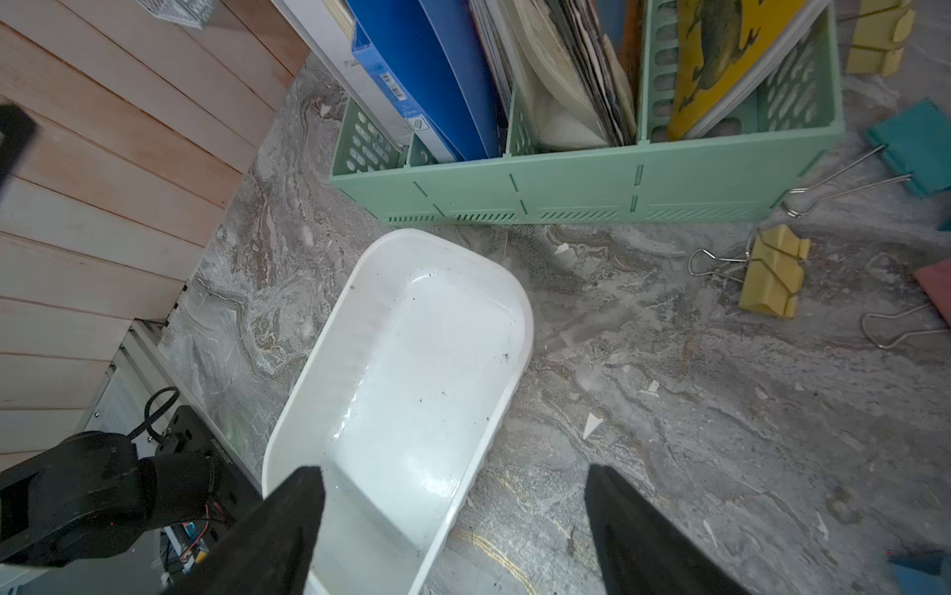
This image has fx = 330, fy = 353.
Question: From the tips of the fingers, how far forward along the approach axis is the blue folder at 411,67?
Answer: 17 centimeters

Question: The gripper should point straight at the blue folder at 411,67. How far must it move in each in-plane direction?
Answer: left: 3 centimeters; up: 11 centimeters

